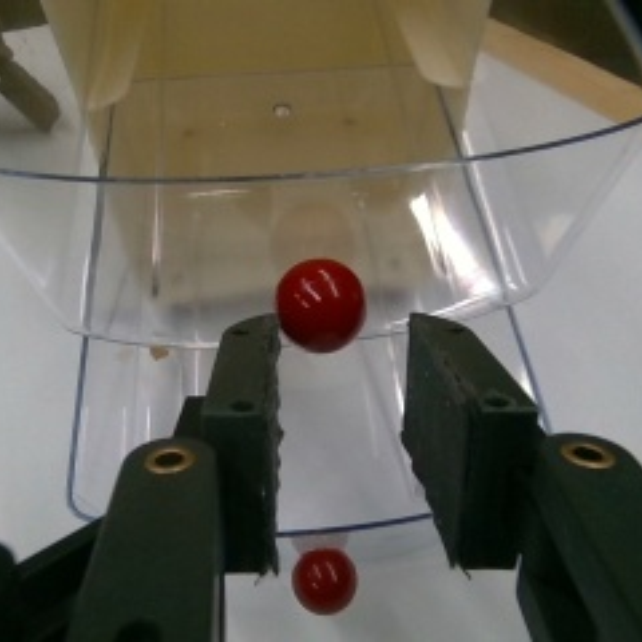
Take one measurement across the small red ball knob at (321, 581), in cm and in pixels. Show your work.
Actual span ≈ 1.6 cm
Opposite edges: (292, 581), (357, 581)
Span in the image = 357 − 292 = 65 px
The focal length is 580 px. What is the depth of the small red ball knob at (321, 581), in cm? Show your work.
Distance = focal length × actual span ÷ span in the image = 580 × 1.6 ÷ 65 = 14.3 cm
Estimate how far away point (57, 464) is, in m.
0.211
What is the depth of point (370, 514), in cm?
19.5
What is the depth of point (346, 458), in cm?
21.0
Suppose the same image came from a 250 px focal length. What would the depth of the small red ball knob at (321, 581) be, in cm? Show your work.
Distance = focal length × actual span ÷ span in the image = 250 × 1.6 ÷ 65 = 6.2 cm
